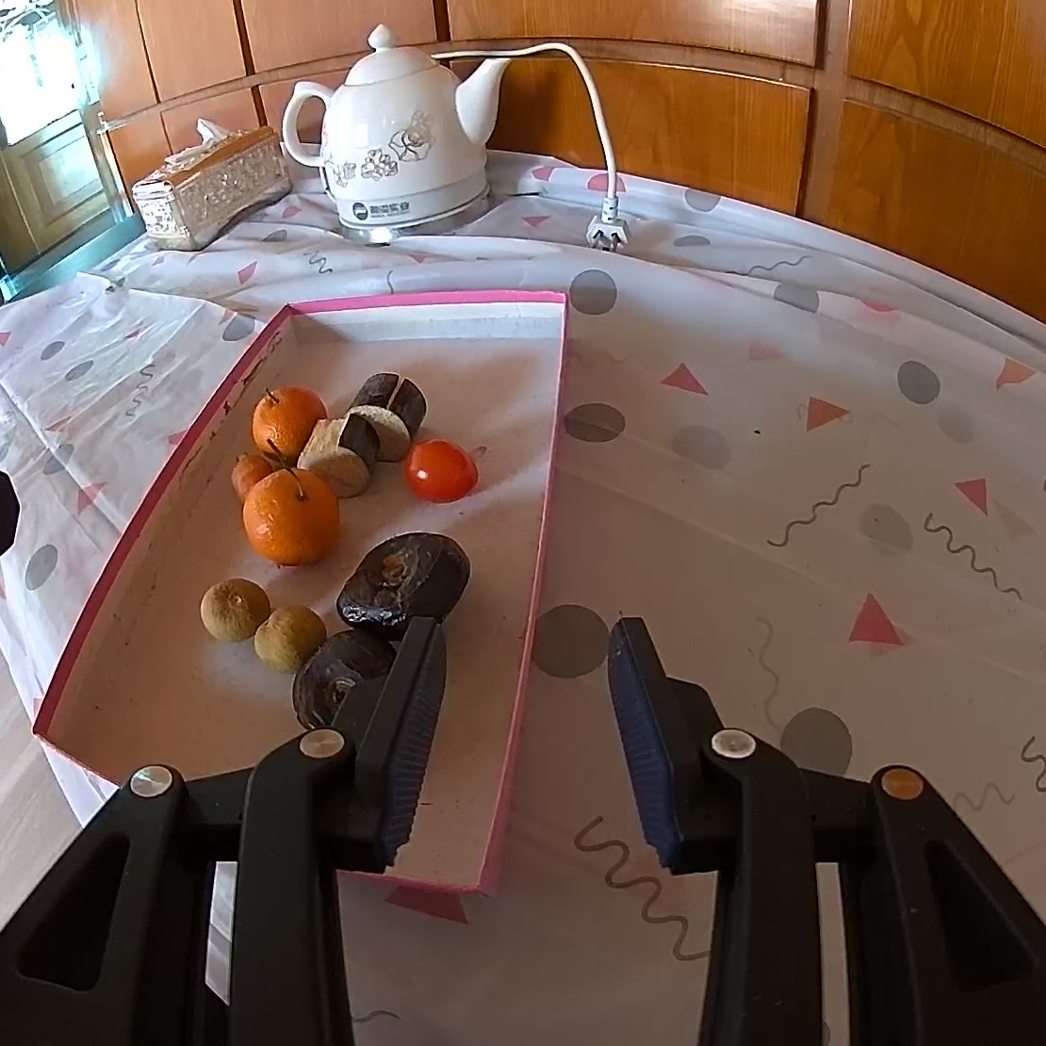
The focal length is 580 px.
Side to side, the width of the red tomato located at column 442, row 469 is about 33 mm.
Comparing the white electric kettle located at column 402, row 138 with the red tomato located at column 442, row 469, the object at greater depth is the white electric kettle.
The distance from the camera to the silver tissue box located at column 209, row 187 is 532 mm.
